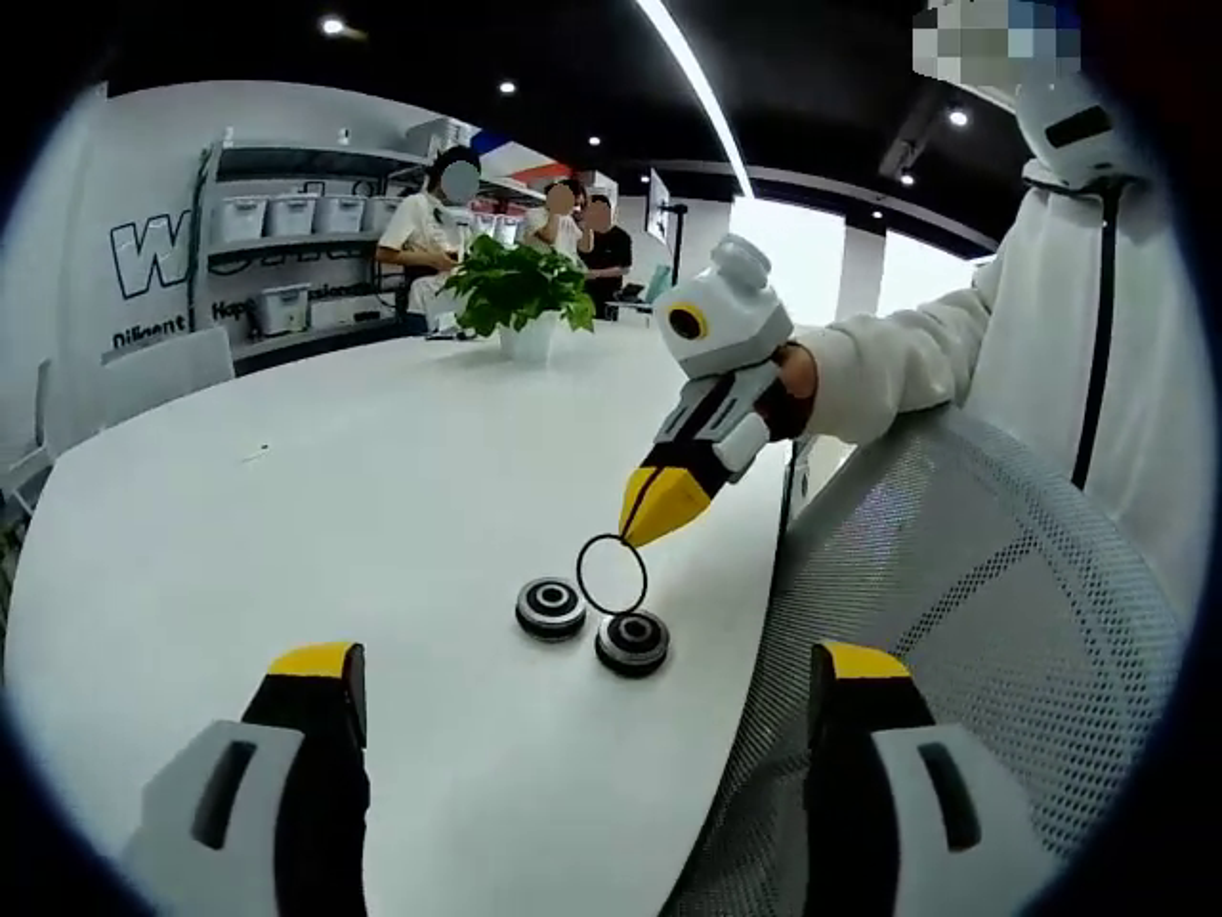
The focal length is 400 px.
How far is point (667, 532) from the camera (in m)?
0.211
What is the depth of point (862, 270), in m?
3.903
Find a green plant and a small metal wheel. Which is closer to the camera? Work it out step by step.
Green plant: pixel (510, 285), depth ≈ 81.2 cm
Small metal wheel: pixel (548, 610), depth ≈ 22.9 cm
Comparison: 22.9 < 81.2
Answer: small metal wheel
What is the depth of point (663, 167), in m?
4.313
